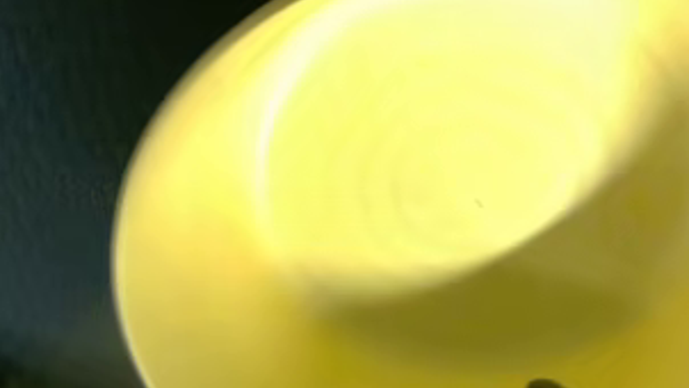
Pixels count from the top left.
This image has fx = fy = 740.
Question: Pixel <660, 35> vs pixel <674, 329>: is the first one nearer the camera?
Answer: yes

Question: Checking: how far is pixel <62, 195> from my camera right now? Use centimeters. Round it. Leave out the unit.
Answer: 17

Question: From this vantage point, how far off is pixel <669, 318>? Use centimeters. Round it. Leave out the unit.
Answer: 16

